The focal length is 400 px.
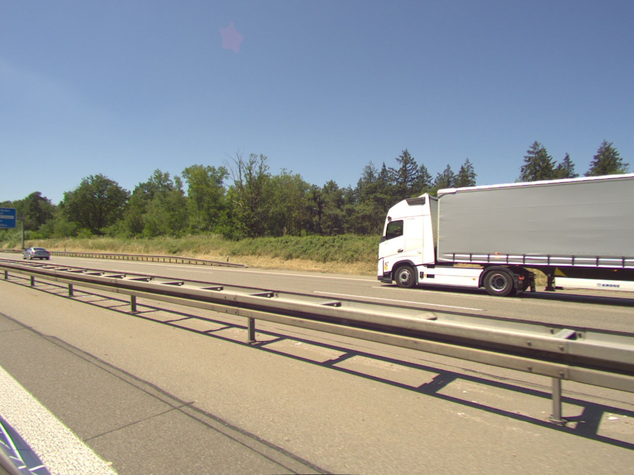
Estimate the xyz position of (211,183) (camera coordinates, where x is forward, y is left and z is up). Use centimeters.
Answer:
(6983, 1872, 921)

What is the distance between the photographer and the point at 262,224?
7263cm

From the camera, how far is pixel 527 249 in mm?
13875

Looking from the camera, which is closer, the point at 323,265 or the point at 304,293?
the point at 304,293

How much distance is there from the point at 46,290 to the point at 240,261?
83.5 feet

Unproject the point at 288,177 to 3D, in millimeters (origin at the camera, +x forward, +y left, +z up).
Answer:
(70428, 5100, 10354)

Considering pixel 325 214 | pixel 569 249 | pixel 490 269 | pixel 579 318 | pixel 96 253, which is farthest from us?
pixel 325 214

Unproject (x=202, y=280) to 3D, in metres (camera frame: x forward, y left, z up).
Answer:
(18.85, 5.45, -2.00)

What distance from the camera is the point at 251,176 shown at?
67.1 metres

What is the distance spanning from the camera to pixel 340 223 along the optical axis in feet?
261

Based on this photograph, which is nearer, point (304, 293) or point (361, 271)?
point (304, 293)

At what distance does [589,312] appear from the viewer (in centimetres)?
1008

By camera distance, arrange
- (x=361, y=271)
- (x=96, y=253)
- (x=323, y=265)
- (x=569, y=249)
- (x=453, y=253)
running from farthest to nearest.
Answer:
(x=96, y=253), (x=323, y=265), (x=361, y=271), (x=453, y=253), (x=569, y=249)

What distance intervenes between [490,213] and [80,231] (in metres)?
82.0

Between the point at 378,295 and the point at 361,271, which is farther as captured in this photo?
the point at 361,271

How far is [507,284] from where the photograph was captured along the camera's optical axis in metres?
14.0

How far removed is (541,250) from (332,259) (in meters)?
19.0

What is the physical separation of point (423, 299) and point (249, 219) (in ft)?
187

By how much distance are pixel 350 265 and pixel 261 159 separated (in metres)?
45.2

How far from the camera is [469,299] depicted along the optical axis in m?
12.5

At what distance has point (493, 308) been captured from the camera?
34.3ft

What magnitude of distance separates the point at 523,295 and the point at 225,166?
61050mm

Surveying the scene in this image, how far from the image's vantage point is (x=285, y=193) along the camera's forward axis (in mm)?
70690
